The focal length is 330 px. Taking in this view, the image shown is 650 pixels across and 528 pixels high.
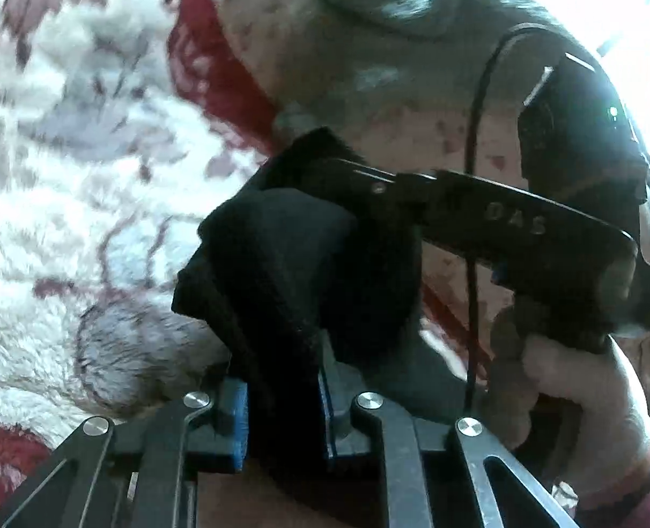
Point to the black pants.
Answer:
[285, 259]

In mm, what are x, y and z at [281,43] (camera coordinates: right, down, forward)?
(-50, -305, 380)

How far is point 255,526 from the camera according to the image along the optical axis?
0.346 ft

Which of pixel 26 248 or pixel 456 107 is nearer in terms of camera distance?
pixel 26 248

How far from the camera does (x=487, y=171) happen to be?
0.46 m

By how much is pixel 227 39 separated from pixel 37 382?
1.458ft

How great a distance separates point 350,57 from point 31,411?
46.6 cm

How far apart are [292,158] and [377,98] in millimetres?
293

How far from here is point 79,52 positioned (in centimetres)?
17.4

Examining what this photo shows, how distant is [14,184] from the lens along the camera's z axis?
0.11 meters

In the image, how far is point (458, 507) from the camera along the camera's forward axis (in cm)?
5.5

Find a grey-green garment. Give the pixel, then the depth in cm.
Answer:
[419, 34], 37.3 cm

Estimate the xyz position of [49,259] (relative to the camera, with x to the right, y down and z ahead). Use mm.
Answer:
(-121, -2, 108)

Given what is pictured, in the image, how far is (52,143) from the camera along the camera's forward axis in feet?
0.47

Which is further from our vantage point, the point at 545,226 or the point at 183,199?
the point at 183,199

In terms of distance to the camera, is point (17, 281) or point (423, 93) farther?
point (423, 93)

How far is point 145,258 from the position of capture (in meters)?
0.15

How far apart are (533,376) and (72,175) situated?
25.1cm

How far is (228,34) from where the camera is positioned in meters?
0.36
